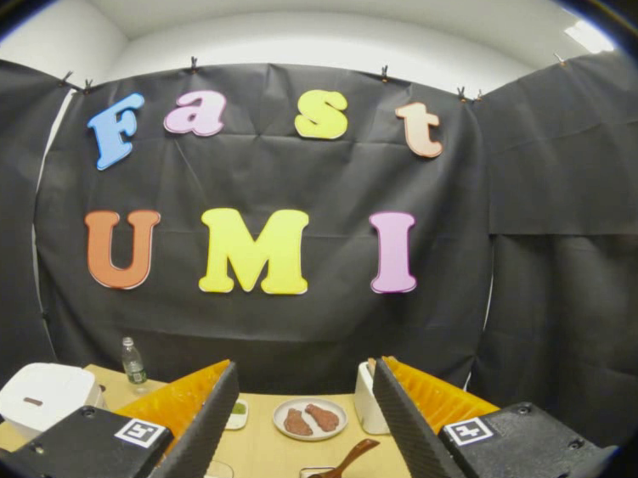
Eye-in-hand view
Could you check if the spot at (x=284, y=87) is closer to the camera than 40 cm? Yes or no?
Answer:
no
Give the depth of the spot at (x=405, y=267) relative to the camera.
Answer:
94.6 cm
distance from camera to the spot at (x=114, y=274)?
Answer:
75.0 cm
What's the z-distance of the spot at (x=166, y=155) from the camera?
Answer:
85.0 cm
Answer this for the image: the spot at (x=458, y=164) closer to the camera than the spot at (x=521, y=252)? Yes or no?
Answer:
no
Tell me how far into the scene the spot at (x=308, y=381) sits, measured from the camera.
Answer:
84.8 cm
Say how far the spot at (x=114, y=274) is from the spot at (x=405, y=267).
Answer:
103.9 cm
